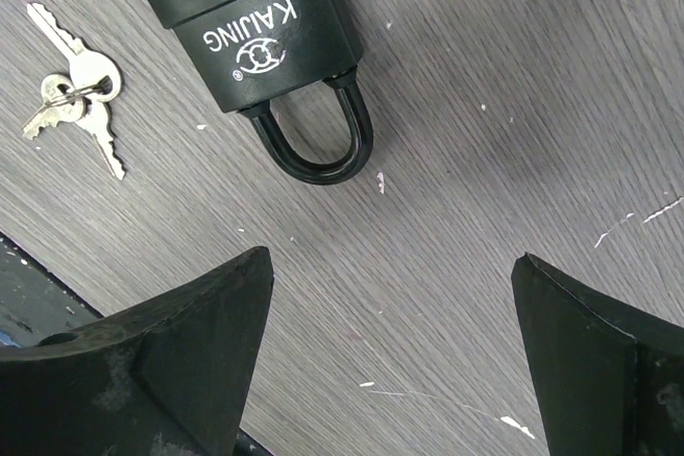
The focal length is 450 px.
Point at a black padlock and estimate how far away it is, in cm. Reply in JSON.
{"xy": [252, 9], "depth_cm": 13.3}
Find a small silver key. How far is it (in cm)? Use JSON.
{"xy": [49, 116], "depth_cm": 18.3}
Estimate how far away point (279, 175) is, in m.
0.190
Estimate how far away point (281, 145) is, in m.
0.168
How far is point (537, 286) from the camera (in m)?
0.122
